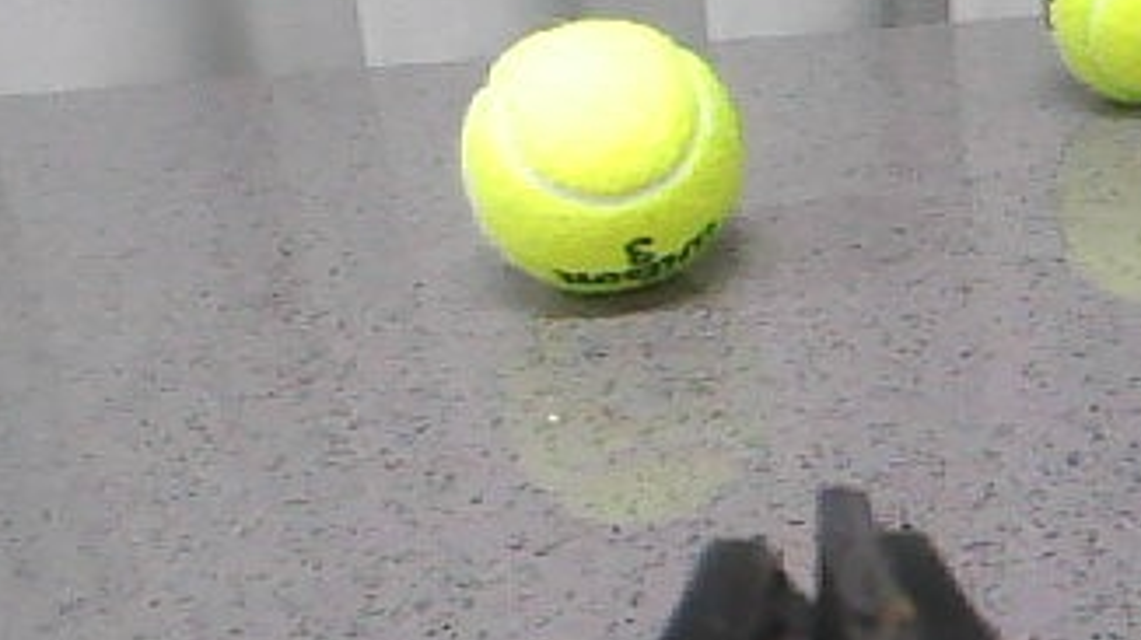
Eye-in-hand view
Operator: Would you mind estimating how wide the ball is (inches)? Leave out the unit.
Robot: 2.7
Operator: Estimate depth: the ball. Answer in inches. Leave out the unit.
Robot: 15.6
